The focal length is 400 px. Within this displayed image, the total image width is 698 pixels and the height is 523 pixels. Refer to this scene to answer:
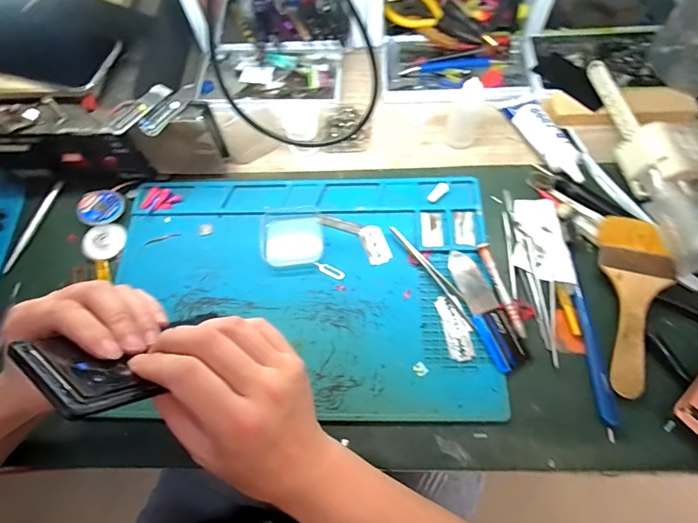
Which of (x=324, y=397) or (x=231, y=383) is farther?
(x=324, y=397)

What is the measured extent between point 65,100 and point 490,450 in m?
0.498

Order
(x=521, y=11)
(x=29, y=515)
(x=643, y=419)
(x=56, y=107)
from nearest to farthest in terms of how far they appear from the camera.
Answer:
(x=643, y=419), (x=56, y=107), (x=521, y=11), (x=29, y=515)

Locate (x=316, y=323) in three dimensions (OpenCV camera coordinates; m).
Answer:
(-0.031, 0.059, 0.384)

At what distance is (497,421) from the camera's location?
1.117 feet

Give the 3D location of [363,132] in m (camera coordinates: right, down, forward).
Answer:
(0.017, -0.151, 0.473)

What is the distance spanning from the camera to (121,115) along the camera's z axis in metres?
0.385

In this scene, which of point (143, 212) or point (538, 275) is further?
point (143, 212)

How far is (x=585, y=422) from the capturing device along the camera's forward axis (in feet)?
1.110

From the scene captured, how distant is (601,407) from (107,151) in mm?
516

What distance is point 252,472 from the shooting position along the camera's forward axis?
9.16 inches

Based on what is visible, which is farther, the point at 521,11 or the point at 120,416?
the point at 521,11

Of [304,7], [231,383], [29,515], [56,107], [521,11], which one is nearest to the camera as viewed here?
[231,383]

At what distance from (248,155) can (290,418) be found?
0.325 m

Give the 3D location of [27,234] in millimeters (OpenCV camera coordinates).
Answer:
(-343, -29, 429)

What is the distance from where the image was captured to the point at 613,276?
371mm

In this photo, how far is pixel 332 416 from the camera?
1.138 feet

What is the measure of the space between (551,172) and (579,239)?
0.084 meters

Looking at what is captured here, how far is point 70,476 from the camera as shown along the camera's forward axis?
1082 millimetres

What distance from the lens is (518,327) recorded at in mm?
367

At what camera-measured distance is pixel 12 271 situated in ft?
1.364

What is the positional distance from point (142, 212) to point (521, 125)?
1.414 ft

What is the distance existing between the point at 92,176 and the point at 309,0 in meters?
0.372
